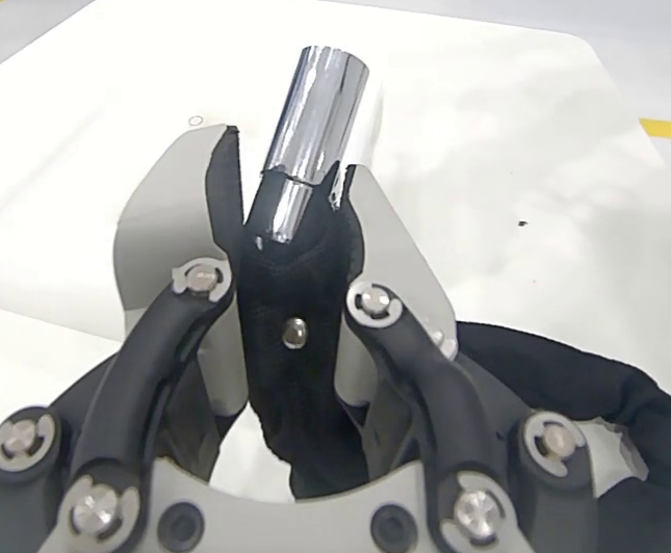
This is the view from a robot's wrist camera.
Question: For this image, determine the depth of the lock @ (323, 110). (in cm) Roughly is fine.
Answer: Approximately 12 cm

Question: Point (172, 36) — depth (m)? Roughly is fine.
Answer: Approximately 0.49 m

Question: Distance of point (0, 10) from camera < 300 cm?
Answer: Yes

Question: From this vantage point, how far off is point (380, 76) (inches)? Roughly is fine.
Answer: Approximately 18 in

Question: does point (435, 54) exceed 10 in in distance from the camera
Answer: Yes

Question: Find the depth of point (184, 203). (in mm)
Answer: Approximately 97 mm

